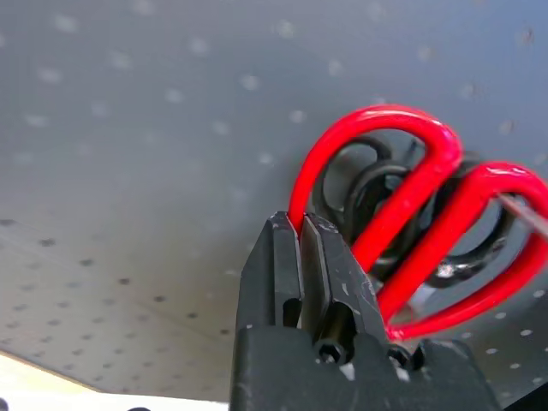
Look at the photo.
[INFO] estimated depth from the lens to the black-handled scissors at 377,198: 12 centimetres
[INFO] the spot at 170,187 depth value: 16 centimetres
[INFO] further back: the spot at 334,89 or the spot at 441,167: the spot at 334,89
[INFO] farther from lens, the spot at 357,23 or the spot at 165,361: the spot at 165,361
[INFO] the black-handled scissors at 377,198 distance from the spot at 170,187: 9 centimetres
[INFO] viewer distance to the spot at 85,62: 13 centimetres
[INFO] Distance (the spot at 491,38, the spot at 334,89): 6 centimetres
